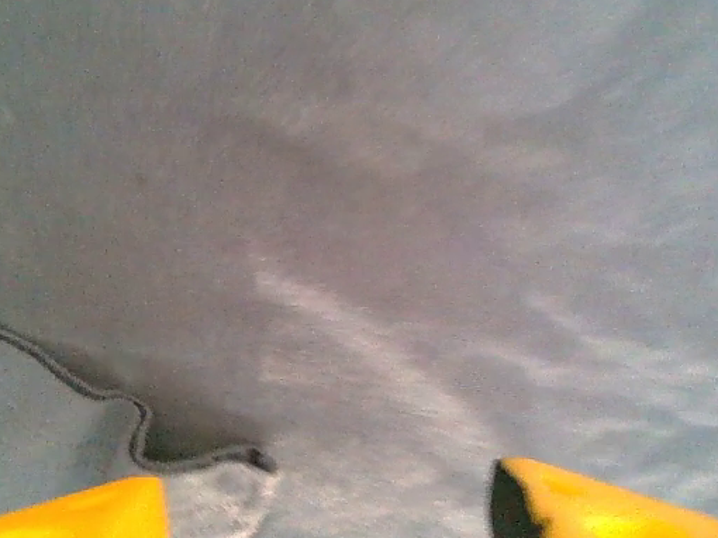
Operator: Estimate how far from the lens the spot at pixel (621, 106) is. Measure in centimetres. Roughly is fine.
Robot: About 14 cm.
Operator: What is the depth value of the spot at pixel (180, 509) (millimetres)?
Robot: Maybe 133 mm.
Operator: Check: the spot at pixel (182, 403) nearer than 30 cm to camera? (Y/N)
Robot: Y
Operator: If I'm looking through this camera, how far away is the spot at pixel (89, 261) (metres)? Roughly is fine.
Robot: Around 0.11 m.
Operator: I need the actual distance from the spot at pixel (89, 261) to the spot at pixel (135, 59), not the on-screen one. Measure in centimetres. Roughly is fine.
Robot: My estimate is 4 cm.
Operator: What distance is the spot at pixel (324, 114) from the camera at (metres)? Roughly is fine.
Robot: Roughly 0.12 m.
